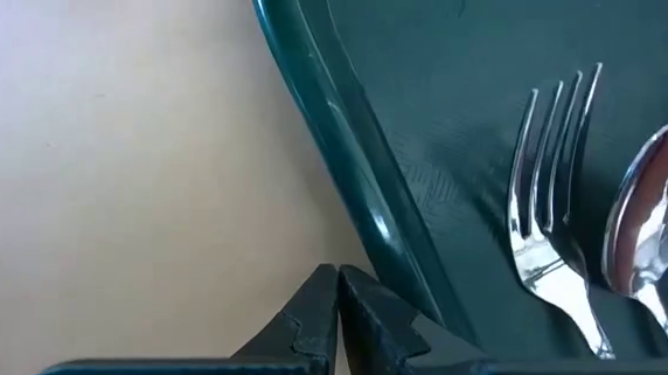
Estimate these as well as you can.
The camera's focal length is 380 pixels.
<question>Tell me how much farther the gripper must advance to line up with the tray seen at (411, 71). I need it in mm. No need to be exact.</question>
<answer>Roughly 37 millimetres.</answer>
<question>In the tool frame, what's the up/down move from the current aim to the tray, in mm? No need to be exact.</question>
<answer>57 millimetres up.</answer>
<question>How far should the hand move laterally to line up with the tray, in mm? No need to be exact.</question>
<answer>25 millimetres to the right.</answer>
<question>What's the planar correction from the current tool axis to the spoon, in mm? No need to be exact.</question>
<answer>106 millimetres to the right / 5 millimetres up.</answer>
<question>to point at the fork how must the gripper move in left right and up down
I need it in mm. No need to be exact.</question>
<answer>79 millimetres to the right / 14 millimetres down.</answer>
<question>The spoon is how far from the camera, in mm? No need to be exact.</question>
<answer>Roughly 130 millimetres.</answer>
